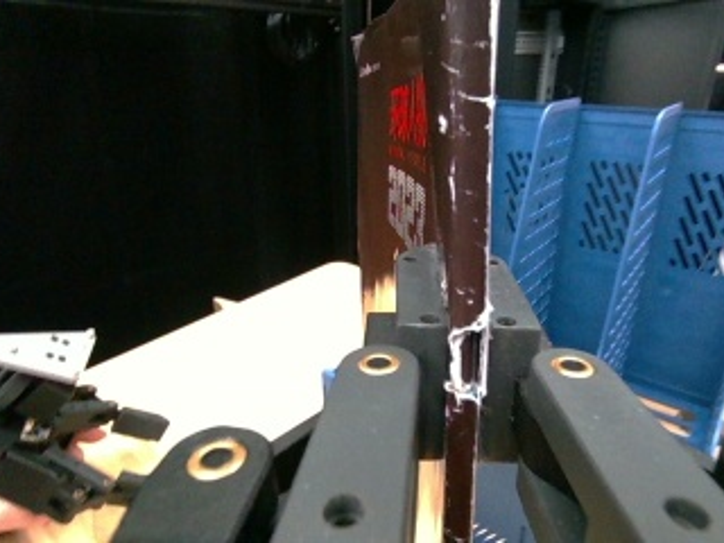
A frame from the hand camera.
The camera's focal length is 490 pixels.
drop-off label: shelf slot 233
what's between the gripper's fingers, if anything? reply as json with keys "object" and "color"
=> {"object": "book or thin box", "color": "dark brown"}
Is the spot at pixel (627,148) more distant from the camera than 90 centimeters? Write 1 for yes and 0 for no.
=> 0
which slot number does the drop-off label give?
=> the label says slot 233.
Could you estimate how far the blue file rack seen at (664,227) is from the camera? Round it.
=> 41 centimeters
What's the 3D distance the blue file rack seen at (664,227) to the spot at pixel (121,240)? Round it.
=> 126 centimeters
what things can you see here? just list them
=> robot gripper, dark brown book or box, blue rack, pale tabletop
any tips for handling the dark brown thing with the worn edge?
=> grip it gently but firmly by its flat sides so the scuffed edge doesn't tear any further.
